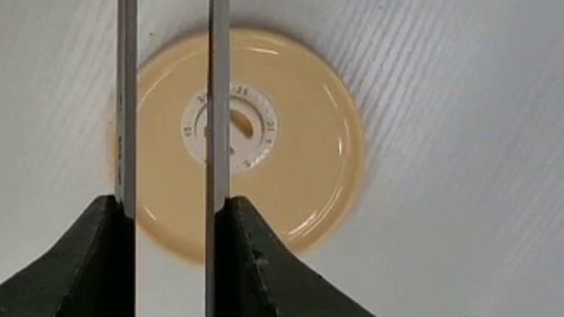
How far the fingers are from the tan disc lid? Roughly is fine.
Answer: The tan disc lid is 17cm away.
